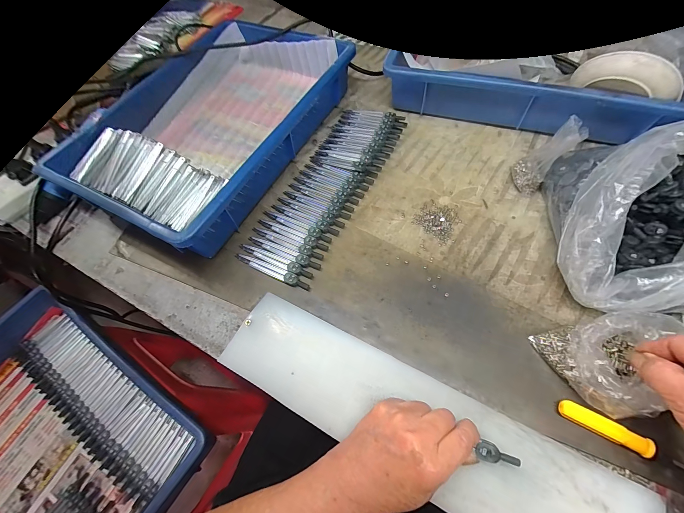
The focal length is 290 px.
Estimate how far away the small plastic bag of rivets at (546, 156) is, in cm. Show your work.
Edges: (515, 187), (582, 121)
True size ≈ 12.3 cm
Apparent size = √((582 - 515)² + (187 - 121)²) = 94 px
Depth = focal length × true size / apparent size = 290 × 12.3 / 94 = 37.9 cm
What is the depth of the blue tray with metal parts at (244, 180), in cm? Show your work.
Edges: (34, 170), (353, 46)
True size ≈ 52.3 cm
Apparent size = √((353 - 34)² + (170 - 46)²) = 342 px
Depth = focal length × true size / apparent size = 290 × 52.3 / 342 = 44.3 cm
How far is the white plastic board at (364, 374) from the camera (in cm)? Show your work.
Edges: (259, 301), (665, 512)
True size ≈ 43.1 cm
Apparent size = √((665 - 259)² + (512 - 301)²) = 458 px
Depth = focal length × true size / apparent size = 290 × 43.1 / 458 = 27.3 cm
